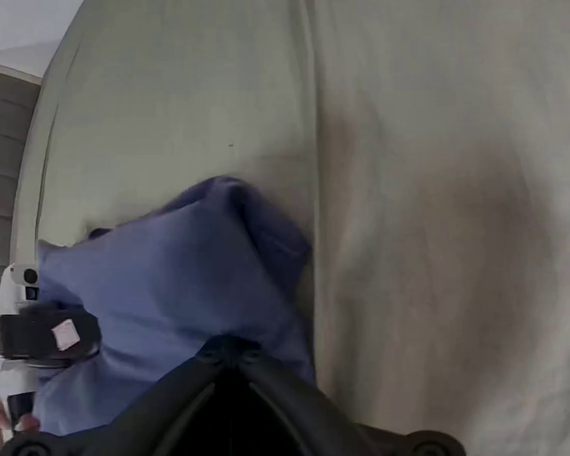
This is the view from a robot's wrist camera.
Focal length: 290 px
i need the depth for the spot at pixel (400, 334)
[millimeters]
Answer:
89 mm
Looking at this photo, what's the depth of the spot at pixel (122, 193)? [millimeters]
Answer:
185 mm
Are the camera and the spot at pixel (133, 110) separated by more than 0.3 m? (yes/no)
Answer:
no
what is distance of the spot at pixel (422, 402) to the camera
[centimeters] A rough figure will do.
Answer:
8 cm
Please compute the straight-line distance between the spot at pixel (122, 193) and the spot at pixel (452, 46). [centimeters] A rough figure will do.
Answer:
21 cm
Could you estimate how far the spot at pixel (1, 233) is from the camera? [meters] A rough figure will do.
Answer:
0.60 m
